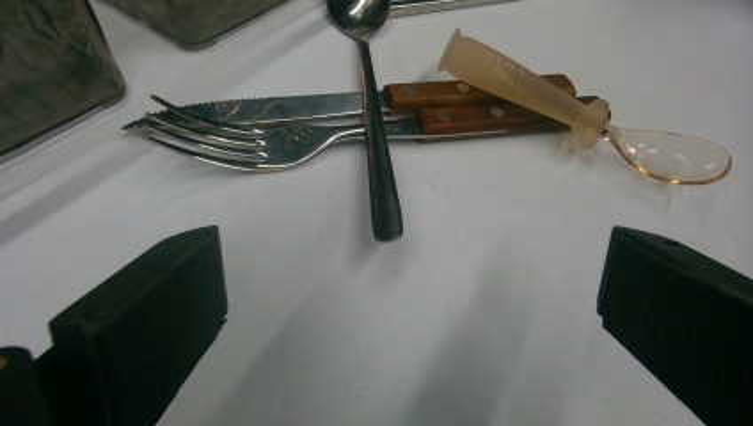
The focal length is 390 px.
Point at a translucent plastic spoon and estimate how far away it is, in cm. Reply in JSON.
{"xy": [679, 158], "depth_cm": 16.5}
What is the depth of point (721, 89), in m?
0.227
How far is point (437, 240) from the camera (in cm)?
14.4
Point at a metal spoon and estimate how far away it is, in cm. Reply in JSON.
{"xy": [361, 22], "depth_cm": 21.0}
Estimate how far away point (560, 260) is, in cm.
14.6
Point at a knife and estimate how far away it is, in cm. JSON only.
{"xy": [404, 96], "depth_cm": 17.2}
